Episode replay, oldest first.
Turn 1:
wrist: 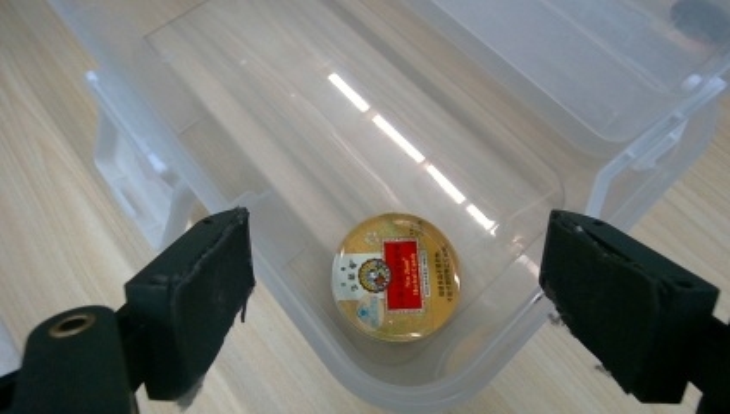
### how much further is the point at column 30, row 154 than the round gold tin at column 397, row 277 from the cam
2.1 inches

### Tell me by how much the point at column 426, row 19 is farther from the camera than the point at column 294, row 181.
2.0 inches

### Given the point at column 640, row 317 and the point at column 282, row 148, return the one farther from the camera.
The point at column 282, row 148

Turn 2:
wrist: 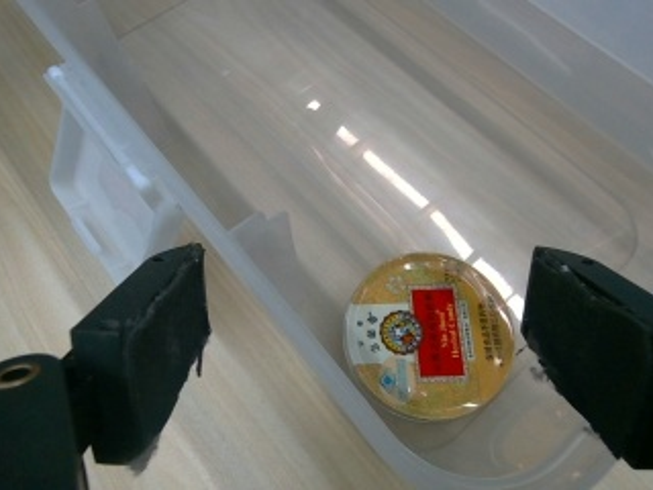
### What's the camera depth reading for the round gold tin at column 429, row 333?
7.1 inches

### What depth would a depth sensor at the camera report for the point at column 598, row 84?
10.4 inches

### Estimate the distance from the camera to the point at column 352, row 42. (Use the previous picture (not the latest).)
11.3 inches

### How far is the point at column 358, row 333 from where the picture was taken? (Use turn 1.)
8.4 inches

